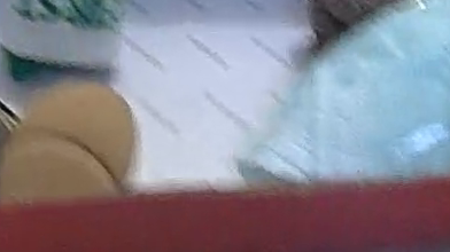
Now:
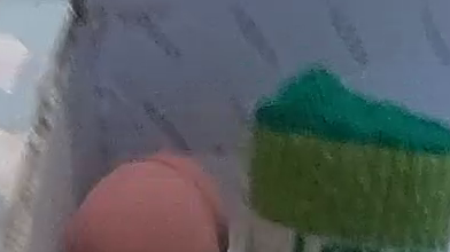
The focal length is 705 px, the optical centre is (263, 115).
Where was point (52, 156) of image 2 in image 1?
out of view
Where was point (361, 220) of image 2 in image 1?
out of view
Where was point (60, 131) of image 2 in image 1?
out of view
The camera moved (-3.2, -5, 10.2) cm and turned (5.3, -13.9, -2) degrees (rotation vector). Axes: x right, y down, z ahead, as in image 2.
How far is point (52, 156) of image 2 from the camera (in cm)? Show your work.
In image 1: out of view, so can't triangulate
Depth by eye ≈ 15.6 cm
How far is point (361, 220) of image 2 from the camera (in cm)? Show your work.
In image 1: out of view, so can't triangulate
Depth by eye ≈ 14.8 cm
